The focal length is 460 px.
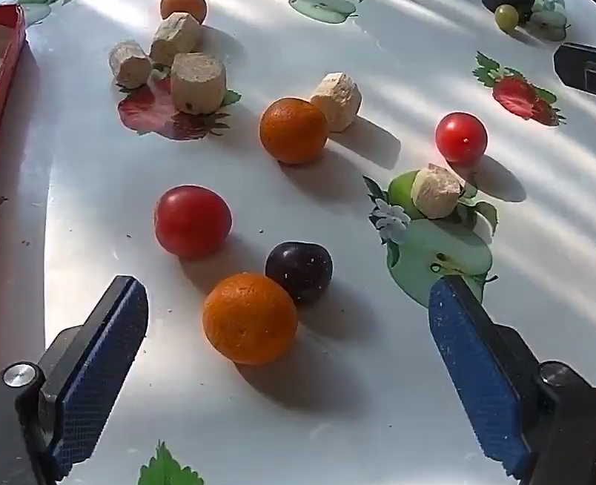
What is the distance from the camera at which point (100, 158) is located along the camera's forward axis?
22.8 cm

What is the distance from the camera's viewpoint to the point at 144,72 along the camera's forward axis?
257mm

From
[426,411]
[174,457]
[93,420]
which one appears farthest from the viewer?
[426,411]

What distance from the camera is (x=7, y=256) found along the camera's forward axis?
0.186m

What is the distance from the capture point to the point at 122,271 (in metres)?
0.194

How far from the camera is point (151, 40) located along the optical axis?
0.294 meters

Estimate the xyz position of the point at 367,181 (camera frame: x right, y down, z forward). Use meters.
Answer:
(0.038, -0.033, 0.247)

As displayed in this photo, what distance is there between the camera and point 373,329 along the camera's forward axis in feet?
0.648

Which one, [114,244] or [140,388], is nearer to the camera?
[140,388]

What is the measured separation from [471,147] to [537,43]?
24.9 cm

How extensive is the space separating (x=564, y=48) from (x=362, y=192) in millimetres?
127

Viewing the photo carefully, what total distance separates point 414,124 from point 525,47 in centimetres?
20.5

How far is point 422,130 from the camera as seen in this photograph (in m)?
0.279

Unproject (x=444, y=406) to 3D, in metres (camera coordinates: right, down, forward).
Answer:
(0.062, 0.072, 0.180)

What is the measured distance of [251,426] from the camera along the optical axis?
0.167 metres

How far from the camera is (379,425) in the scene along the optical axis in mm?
173

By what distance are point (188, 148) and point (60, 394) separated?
0.620ft

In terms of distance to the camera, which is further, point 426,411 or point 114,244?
point 114,244

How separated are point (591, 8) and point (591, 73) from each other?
0.372 m

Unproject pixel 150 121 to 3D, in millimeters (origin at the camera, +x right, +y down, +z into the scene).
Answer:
(-86, -68, 248)

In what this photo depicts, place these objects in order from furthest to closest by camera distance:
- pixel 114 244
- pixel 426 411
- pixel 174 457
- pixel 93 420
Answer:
pixel 114 244
pixel 426 411
pixel 174 457
pixel 93 420

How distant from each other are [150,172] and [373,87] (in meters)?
0.163

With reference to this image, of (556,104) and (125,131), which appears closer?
(125,131)
